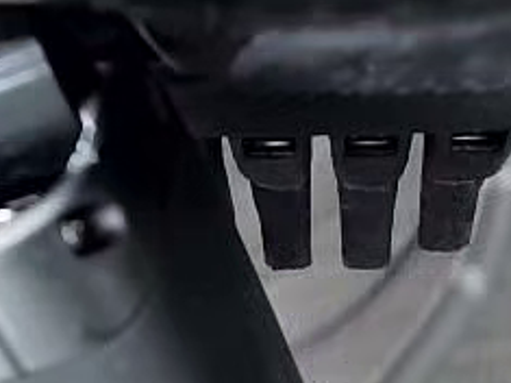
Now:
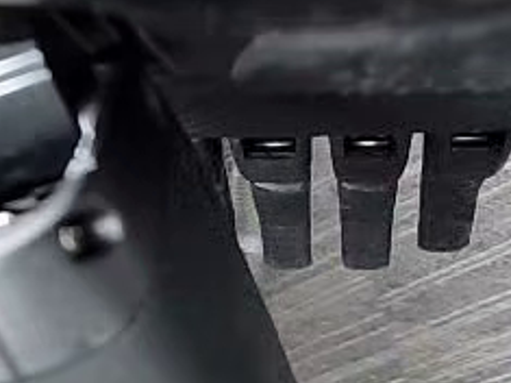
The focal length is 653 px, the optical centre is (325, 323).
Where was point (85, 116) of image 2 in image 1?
on the gripper
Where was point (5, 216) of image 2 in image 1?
on the gripper
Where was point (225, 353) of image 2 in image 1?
on the gripper
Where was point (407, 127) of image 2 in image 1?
on the gripper
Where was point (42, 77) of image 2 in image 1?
on the gripper
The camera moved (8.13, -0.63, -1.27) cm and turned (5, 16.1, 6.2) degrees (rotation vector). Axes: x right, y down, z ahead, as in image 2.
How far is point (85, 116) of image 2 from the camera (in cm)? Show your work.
Same point in image 1: it moves with the camera, so can't triangulate
Estimated depth ≈ 5.2 cm
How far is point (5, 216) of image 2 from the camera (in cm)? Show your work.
Same point in image 1: it moves with the camera, so can't triangulate
Estimated depth ≈ 4.6 cm
